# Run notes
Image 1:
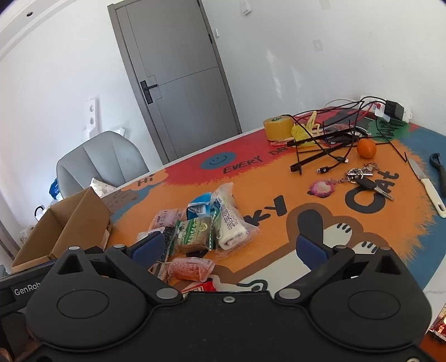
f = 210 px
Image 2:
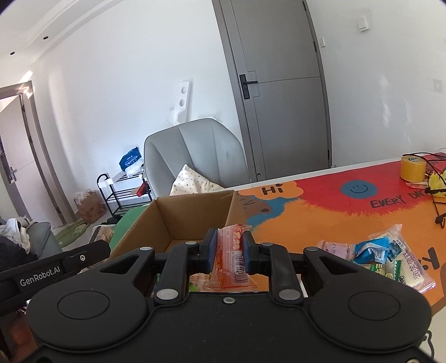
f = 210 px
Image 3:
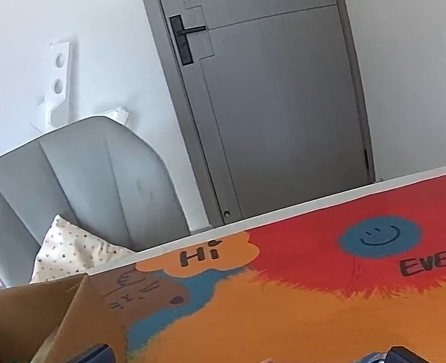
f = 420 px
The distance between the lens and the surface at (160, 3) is 1.72 meters.
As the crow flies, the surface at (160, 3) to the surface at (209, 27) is 0.24 meters.
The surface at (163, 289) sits 0.46 meters from the camera.
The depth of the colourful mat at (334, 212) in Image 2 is 0.37 meters.
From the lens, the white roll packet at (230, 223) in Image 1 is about 0.26 meters away.
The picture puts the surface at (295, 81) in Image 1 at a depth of 0.92 meters.
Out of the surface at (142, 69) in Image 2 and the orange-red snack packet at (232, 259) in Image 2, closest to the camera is the orange-red snack packet at (232, 259) in Image 2.
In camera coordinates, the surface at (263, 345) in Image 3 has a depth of 0.33 meters.
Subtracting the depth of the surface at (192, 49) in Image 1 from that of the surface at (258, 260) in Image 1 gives -1.38 meters.
